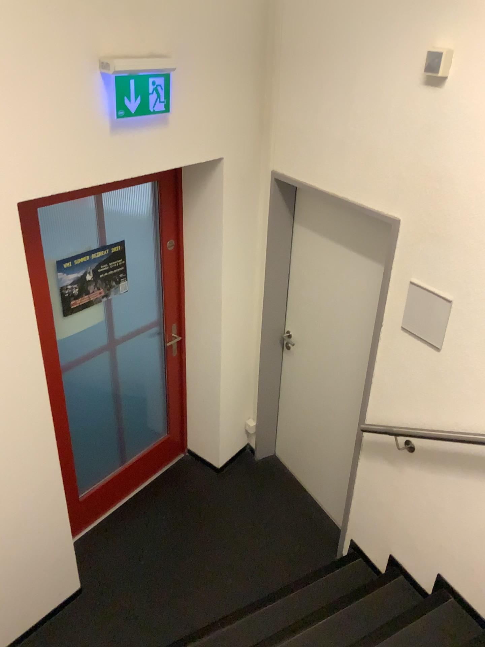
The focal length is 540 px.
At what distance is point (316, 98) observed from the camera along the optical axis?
247 centimetres

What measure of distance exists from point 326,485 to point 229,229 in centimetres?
167

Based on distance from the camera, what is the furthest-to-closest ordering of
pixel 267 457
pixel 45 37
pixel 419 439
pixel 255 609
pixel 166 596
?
pixel 267 457, pixel 166 596, pixel 255 609, pixel 419 439, pixel 45 37

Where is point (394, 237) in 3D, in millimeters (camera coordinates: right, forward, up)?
(633, 2234, 327)

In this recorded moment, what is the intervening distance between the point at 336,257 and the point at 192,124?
989mm

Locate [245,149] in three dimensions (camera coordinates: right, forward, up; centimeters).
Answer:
(2, 285, 89)

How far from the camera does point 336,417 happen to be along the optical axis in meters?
3.14

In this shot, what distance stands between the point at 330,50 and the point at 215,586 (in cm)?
273

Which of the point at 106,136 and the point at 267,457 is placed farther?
the point at 267,457

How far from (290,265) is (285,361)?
26.4 inches

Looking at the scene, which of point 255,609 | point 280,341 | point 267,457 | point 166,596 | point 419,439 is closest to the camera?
point 419,439

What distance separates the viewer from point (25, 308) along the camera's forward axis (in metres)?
2.07

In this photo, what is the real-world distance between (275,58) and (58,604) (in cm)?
296

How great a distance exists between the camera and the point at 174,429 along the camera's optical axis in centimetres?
375

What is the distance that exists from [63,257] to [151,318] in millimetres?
1650

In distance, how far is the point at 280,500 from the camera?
137 inches

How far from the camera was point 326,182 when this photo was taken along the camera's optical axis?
2531mm

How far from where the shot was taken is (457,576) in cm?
230

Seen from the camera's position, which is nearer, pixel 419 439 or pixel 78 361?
pixel 419 439

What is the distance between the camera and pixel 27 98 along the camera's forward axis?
1.80 m

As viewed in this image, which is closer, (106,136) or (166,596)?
(106,136)

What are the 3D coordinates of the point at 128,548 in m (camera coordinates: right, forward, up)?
(-0.65, 3.12, -1.35)

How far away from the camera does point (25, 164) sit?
1875mm
